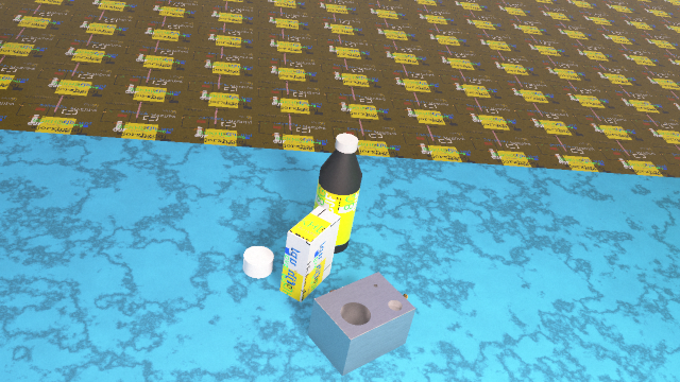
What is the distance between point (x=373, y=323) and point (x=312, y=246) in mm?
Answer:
124 mm
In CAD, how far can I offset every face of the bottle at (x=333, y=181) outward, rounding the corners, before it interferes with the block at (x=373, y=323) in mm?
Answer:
111 mm
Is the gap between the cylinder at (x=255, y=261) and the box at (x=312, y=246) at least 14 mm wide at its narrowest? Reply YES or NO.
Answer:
YES
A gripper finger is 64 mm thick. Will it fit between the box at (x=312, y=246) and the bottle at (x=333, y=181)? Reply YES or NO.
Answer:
NO
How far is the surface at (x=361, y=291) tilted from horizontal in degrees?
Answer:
0 deg
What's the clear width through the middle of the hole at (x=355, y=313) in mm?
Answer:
37 mm
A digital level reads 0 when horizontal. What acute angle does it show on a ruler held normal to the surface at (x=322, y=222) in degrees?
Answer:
89 deg
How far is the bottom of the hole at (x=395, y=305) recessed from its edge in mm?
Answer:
10 mm
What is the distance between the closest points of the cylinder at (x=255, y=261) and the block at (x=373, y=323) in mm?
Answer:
114 mm
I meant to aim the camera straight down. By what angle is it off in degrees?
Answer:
55 deg
